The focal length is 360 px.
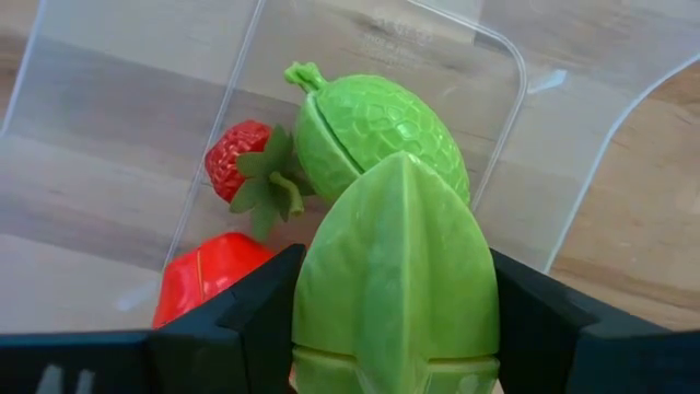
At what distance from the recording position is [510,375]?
3.15 inches

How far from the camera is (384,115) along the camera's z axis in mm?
109

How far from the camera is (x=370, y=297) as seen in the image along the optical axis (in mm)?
77

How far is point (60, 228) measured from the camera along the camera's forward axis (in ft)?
0.512

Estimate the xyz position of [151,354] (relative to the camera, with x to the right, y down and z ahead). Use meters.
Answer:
(-0.022, 0.016, 0.037)

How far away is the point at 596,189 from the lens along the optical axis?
159 mm

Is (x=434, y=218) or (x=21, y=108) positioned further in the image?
(x=21, y=108)

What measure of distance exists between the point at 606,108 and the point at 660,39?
0.036 metres

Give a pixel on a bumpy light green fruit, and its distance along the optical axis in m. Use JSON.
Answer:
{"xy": [377, 122], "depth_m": 0.108}

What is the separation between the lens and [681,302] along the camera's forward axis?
0.165m

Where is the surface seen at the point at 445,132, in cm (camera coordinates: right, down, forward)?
(3.1, -2.2, 11.9)

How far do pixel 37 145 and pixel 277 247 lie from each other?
0.371ft

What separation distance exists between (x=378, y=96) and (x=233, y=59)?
76 mm

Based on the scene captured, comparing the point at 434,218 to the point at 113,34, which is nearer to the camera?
the point at 434,218

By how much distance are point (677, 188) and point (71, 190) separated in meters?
0.271

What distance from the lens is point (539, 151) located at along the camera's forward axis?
6.18 inches

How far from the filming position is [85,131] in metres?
0.153

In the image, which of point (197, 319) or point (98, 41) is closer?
point (197, 319)

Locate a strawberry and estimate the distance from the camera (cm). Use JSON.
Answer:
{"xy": [235, 154], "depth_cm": 11.9}
